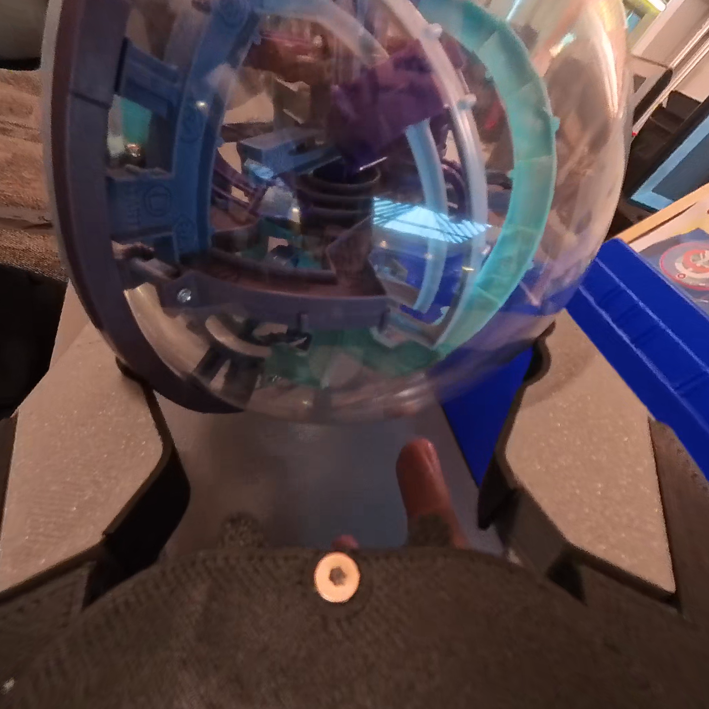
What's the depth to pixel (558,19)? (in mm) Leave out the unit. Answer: 68
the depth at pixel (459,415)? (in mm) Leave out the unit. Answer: 249
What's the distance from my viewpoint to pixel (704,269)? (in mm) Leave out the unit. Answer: 342
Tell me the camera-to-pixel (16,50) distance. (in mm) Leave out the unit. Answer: 225
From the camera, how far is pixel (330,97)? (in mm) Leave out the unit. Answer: 65
